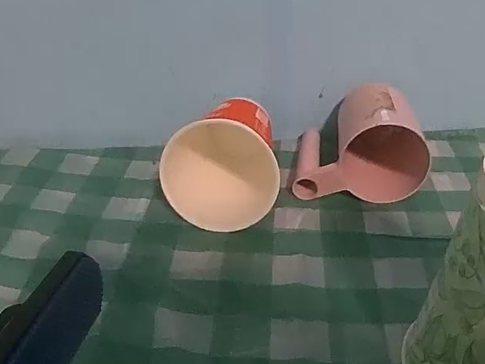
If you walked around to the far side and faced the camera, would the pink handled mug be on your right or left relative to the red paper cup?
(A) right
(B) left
(B) left
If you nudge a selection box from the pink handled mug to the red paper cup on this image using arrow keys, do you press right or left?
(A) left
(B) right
(A) left
